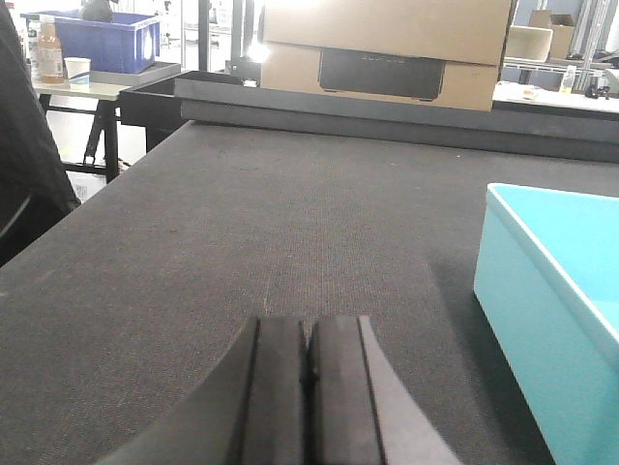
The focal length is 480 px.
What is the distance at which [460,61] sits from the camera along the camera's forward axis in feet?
3.076

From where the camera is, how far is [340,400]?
3.17 inches

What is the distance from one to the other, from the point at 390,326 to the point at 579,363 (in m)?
0.155

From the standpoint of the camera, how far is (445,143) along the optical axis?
963mm

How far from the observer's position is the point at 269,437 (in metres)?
0.074

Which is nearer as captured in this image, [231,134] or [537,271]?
[537,271]

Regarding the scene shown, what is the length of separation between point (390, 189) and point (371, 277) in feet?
0.878

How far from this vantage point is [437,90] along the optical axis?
959 mm

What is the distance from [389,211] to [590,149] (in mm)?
580

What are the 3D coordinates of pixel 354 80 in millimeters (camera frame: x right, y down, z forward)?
(115, -262, 963)

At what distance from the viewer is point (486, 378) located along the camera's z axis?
1.124ft

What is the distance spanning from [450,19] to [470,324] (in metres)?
0.698

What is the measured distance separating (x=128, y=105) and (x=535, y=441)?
1317 mm

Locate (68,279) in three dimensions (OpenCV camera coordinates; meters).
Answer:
(-0.195, 0.058, 0.415)

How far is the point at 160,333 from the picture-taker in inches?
14.06

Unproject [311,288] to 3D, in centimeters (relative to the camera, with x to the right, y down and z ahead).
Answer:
(1.4, 6.9, 43.4)

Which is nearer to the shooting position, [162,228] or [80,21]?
[162,228]

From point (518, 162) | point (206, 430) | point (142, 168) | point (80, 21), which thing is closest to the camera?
point (206, 430)

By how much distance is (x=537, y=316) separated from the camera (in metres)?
0.308

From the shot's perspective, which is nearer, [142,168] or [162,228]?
[162,228]

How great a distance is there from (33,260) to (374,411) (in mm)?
444

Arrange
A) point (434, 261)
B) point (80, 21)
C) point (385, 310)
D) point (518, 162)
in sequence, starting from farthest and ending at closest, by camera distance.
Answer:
point (80, 21), point (518, 162), point (434, 261), point (385, 310)

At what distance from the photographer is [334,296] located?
0.423m
